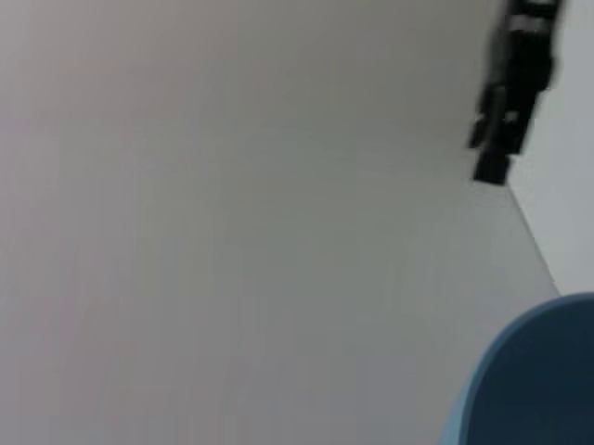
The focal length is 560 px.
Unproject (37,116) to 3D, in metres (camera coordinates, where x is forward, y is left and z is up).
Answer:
(0.732, 0.325, 0.140)

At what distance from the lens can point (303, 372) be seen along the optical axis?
50.7cm

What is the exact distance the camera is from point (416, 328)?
0.550 metres

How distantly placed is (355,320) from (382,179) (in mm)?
208

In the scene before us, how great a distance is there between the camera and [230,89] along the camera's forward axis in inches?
30.53

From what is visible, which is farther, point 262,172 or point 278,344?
point 262,172

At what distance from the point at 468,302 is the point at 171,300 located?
29.7 cm

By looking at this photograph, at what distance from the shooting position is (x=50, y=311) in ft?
1.753

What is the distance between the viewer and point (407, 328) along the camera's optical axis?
55.0 centimetres

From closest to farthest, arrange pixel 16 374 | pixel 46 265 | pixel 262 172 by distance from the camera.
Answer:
pixel 16 374
pixel 46 265
pixel 262 172

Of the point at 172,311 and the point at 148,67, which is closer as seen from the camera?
the point at 172,311

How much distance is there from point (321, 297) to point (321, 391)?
0.104m

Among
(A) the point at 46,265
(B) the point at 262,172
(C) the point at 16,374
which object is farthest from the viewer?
(B) the point at 262,172

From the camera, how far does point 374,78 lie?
0.770 metres

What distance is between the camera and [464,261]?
614mm

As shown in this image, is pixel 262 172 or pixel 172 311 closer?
pixel 172 311

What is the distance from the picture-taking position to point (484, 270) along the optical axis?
0.610 meters

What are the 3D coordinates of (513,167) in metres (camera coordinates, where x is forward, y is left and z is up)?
(0.682, -0.267, 0.069)

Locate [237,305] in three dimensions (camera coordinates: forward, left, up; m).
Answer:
(0.552, 0.052, -0.079)

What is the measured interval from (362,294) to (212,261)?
0.520 feet

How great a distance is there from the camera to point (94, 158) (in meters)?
0.684

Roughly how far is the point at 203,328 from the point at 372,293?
0.173m

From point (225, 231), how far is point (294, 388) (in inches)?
7.88
